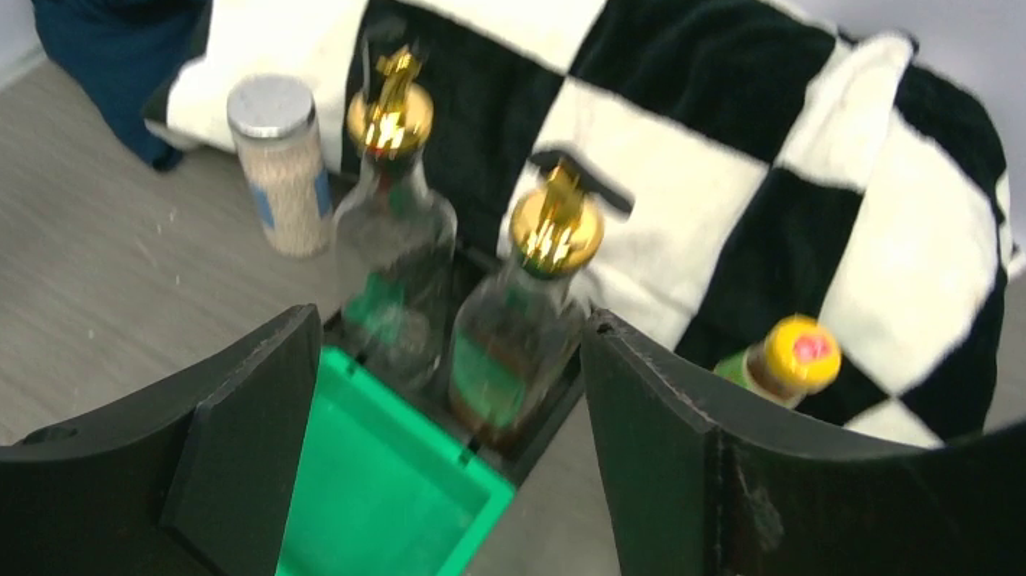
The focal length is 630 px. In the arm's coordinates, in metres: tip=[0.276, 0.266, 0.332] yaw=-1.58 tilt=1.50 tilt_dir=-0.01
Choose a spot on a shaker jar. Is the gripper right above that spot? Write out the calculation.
Shaker jar: pixel (272, 111)
Going straight down, the gripper lands at: (423, 556)
Gap right in the picture: about -0.109 m
Gap up in the picture: about 0.239 m
Picture right, in the arm's axes = (cos(yaw), sin(yaw)) = (cos(-1.58), sin(-1.58)) = (-0.009, -1.000)
Picture up, in the arm's axes = (-sin(yaw), cos(yaw)) = (1.000, -0.009)
Move = gap right * picture right + gap up * picture up = -0.109 * (-0.009, -1.000) + 0.239 * (1.000, -0.009) = (0.240, 0.107) m
New position = tip + move = (0.276, 0.266) + (0.240, 0.107) = (0.516, 0.373) m
Length of the move = sqrt(0.240^2 + 0.107^2) = 0.263 m
Lined up (within 0.02 m)? 0.263 >= 0.02, so no
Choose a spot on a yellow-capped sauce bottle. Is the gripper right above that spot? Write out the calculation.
Yellow-capped sauce bottle: pixel (786, 367)
Going straight down, the gripper lands at: (423, 556)
Gap right in the picture: about 0.167 m
Gap up in the picture: about 0.053 m
Picture right, in the arm's axes = (cos(yaw), sin(yaw)) = (cos(-1.58), sin(-1.58)) = (-0.009, -1.000)
Picture up, in the arm's axes = (-sin(yaw), cos(yaw)) = (1.000, -0.009)
Move = gap right * picture right + gap up * picture up = 0.167 * (-0.009, -1.000) + 0.053 * (1.000, -0.009) = (0.051, -0.167) m
New position = tip + move = (0.276, 0.266) + (0.051, -0.167) = (0.327, 0.099) m
Length of the move = sqrt(0.051^2 + (-0.167)^2) = 0.175 m
Lined up (within 0.02 m)? 0.175 >= 0.02, so no
